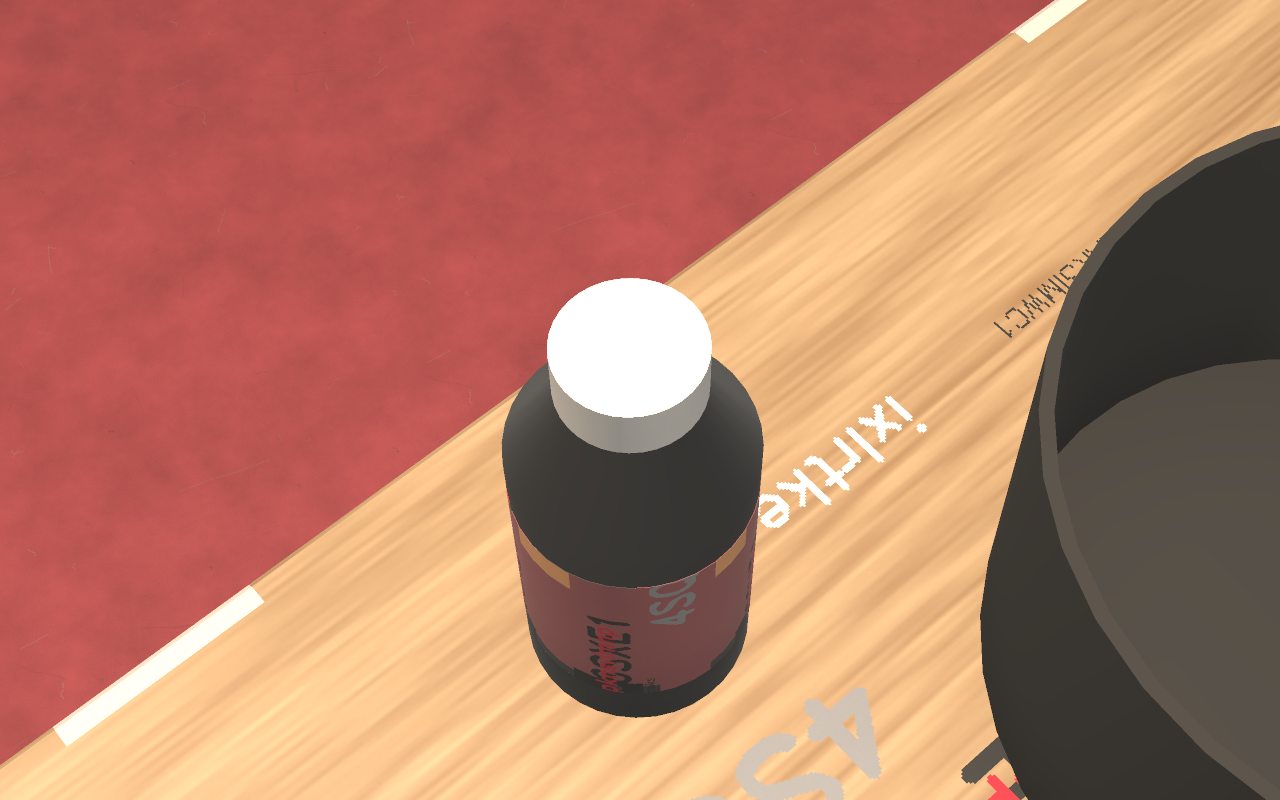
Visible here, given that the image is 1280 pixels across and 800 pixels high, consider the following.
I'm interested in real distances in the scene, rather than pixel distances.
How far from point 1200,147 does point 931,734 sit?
0.622 ft

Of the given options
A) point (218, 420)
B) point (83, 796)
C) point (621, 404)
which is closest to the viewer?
point (621, 404)

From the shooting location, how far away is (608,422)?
0.331m

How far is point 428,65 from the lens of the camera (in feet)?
4.951

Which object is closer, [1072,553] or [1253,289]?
[1072,553]

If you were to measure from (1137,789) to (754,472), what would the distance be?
0.094 metres

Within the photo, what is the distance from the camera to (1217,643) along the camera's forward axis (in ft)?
1.400

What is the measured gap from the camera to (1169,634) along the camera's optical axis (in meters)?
0.428

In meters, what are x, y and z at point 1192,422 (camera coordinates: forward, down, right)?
(0.457, 0.006, 0.136)

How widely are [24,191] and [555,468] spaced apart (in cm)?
120.6

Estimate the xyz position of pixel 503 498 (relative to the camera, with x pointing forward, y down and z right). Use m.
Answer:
(0.453, 0.024, -0.033)

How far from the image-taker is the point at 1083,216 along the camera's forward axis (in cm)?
49.5

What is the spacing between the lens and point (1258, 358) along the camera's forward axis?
1.525ft

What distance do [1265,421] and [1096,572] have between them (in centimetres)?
6.2

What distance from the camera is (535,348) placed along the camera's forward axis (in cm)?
136.8

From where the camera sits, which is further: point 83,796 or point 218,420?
point 218,420

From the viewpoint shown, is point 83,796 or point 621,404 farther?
point 83,796

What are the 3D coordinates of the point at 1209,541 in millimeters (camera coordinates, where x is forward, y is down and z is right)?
(440, 34, 136)

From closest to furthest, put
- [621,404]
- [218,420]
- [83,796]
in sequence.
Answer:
[621,404] < [83,796] < [218,420]

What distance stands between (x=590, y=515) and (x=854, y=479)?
12.2cm

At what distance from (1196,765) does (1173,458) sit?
0.461 ft

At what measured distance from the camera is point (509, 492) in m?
0.365

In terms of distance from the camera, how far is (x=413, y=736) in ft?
1.385
